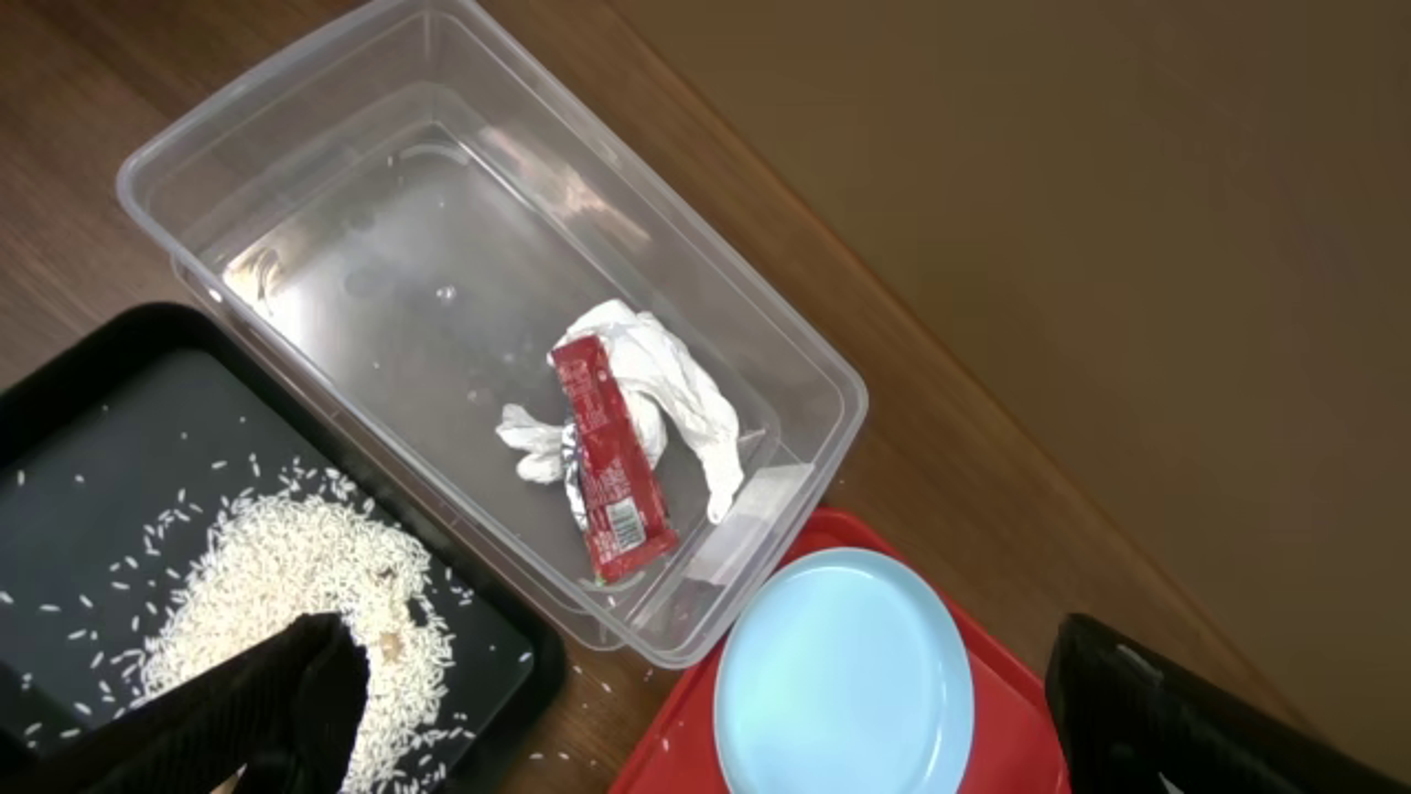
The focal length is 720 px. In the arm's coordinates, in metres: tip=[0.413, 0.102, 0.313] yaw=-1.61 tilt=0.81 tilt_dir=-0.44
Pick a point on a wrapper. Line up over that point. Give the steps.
Wrapper: pixel (614, 451)
Spot straight below the gripper: (476, 611)
Offset right in the picture ~ 0.063 m
Offset up in the picture ~ 0.086 m
Picture right, in the arm's axes = (cos(yaw), sin(yaw)) = (cos(-1.61), sin(-1.61)) = (-0.039, -0.999)
Picture up, in the arm's axes = (-sin(yaw), cos(yaw)) = (0.999, -0.039)
Move = offset right * picture right + offset up * picture up = 0.063 * (-0.039, -0.999) + 0.086 * (0.999, -0.039) = (0.083, -0.066) m
New position = tip + move = (0.413, 0.102) + (0.083, -0.066) = (0.496, 0.036) m
Distance to move = sqrt(0.083**2 + (-0.066)**2) = 0.106 m
Lined up already (within 0.02 m)? 0.106 >= 0.02, so no
